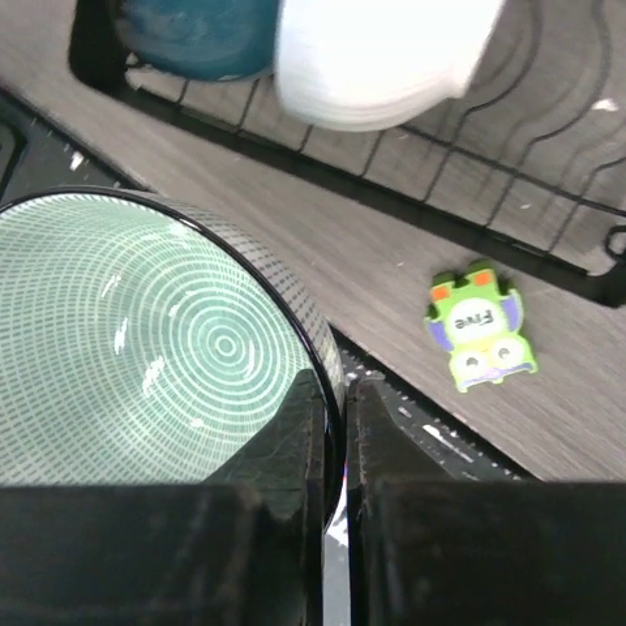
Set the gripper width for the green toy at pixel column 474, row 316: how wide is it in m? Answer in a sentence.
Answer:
The width of the green toy at pixel column 474, row 316 is 0.051 m.
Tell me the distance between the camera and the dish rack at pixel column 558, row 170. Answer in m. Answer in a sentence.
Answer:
The distance between the lens and the dish rack at pixel column 558, row 170 is 0.302 m.
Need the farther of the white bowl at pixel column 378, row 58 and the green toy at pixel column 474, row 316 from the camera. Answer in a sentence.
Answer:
For the white bowl at pixel column 378, row 58 versus the green toy at pixel column 474, row 316, the deeper object is the green toy.
